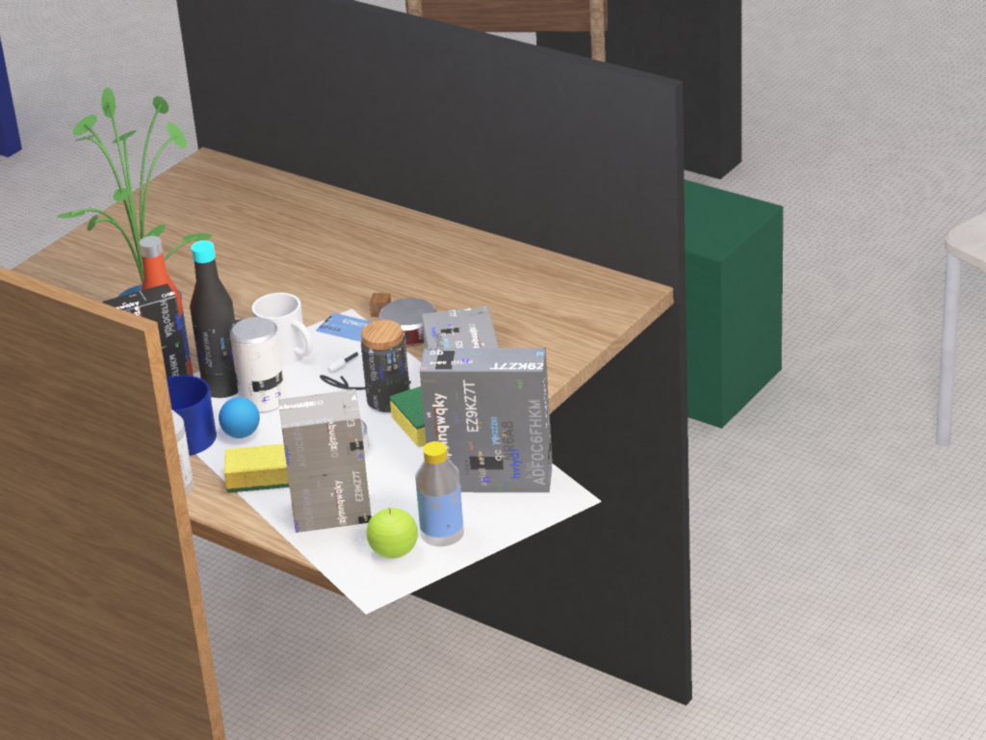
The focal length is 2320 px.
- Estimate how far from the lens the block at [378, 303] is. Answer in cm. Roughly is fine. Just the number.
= 342
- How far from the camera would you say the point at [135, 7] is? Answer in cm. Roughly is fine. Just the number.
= 640
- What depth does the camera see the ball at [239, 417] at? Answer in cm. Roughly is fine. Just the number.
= 315
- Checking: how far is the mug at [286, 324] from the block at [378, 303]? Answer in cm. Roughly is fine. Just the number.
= 17
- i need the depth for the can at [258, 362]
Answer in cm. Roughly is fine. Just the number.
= 319
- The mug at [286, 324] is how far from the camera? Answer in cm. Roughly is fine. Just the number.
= 330
